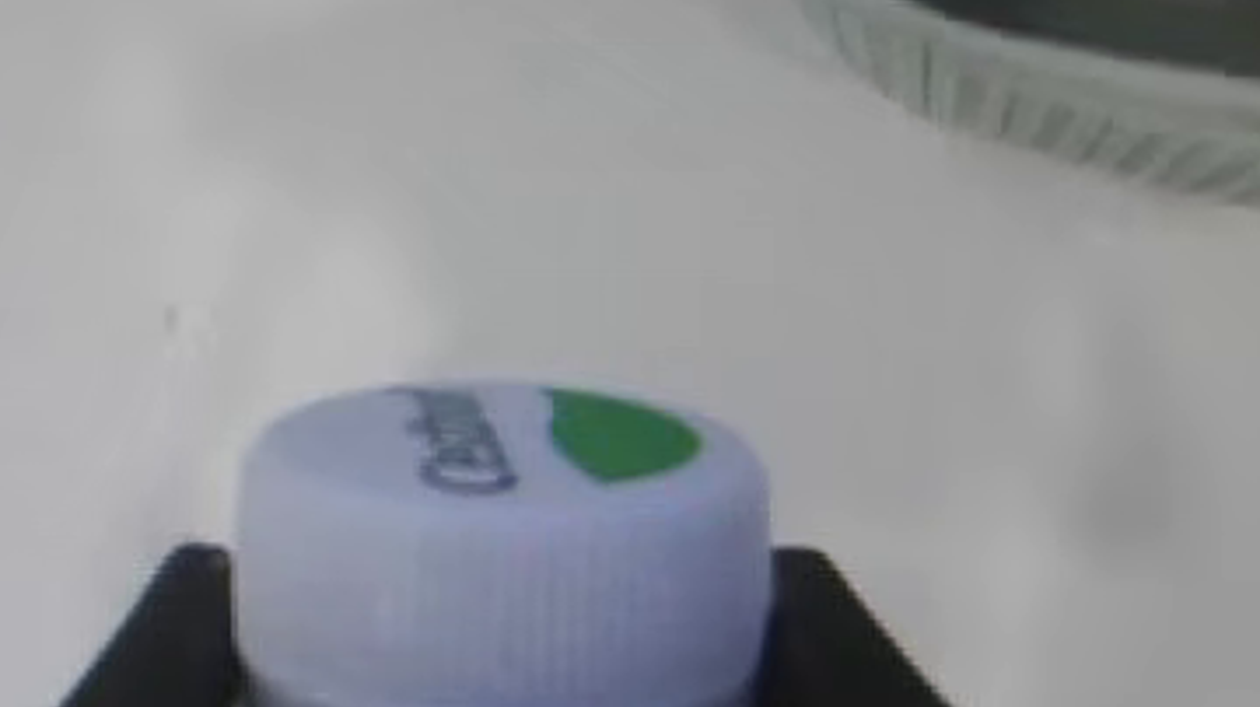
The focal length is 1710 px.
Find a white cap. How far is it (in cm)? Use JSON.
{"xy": [502, 607], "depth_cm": 8.7}
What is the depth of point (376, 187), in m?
0.29
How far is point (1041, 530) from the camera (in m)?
0.26
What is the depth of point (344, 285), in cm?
28.9
